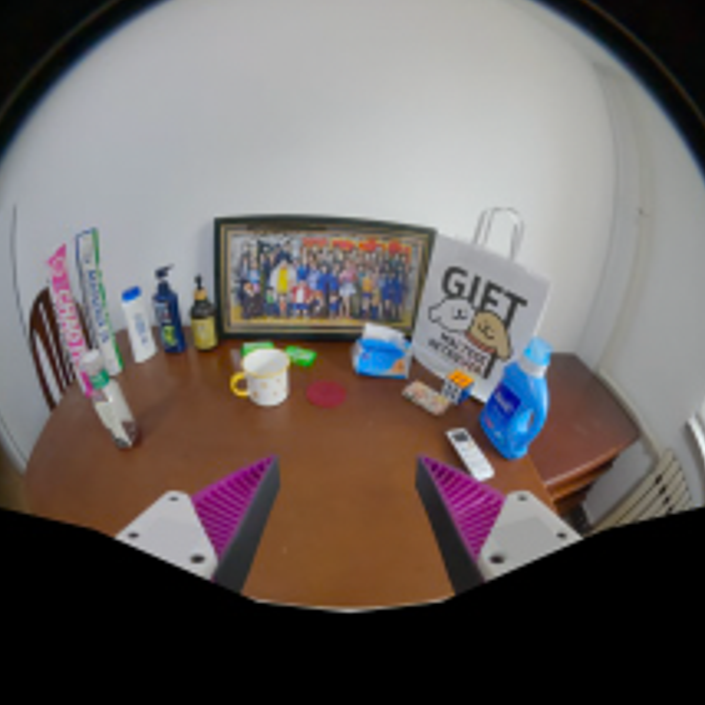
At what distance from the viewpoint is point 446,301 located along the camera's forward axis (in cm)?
65.6

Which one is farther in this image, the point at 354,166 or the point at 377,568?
the point at 354,166

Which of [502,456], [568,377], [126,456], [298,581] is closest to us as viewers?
[298,581]

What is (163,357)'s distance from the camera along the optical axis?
66.3 cm

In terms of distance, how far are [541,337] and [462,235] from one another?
2.149ft

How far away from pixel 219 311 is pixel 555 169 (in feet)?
4.140

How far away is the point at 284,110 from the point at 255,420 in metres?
0.778

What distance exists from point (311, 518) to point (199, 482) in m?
0.200

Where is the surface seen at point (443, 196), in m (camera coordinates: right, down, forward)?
(0.271, -0.466, 0.737)

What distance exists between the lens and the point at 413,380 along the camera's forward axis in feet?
2.324

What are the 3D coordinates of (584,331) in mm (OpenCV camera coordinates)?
(1205, -109, 1117)

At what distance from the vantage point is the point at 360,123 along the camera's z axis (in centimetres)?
59.1

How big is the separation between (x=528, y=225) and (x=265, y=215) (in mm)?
876

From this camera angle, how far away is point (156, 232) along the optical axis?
644 mm

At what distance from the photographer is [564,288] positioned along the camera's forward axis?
976 millimetres

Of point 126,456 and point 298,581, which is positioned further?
point 126,456

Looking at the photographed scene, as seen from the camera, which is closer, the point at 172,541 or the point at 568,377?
the point at 172,541

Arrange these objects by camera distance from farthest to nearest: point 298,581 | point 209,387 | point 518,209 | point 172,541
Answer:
point 518,209 → point 209,387 → point 298,581 → point 172,541

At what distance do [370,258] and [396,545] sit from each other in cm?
67.8

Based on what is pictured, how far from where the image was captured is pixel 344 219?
68.1cm

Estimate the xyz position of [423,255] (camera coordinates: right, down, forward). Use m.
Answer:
(0.200, -0.274, 0.766)

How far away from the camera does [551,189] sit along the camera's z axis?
0.732 m

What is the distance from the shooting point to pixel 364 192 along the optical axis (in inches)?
27.93
